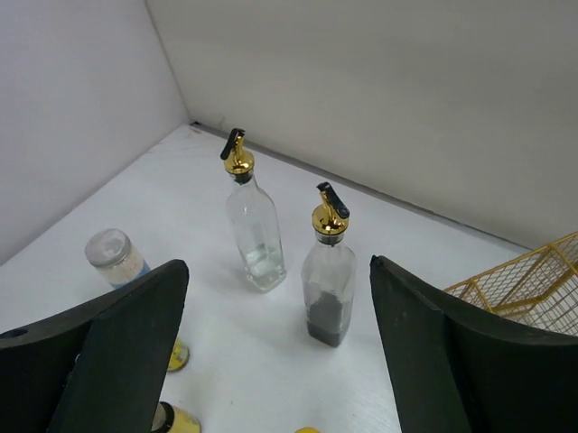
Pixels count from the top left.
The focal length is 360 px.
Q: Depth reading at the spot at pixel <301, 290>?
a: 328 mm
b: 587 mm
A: b: 587 mm
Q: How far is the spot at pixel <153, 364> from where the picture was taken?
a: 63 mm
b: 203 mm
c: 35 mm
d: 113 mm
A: d: 113 mm
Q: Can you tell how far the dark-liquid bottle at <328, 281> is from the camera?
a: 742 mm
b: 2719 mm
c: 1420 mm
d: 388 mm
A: d: 388 mm
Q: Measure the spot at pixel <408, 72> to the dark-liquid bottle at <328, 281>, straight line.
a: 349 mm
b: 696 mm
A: a: 349 mm
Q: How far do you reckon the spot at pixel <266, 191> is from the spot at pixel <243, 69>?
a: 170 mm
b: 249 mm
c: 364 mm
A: b: 249 mm
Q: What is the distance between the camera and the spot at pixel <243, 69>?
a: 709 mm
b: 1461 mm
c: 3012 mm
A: a: 709 mm
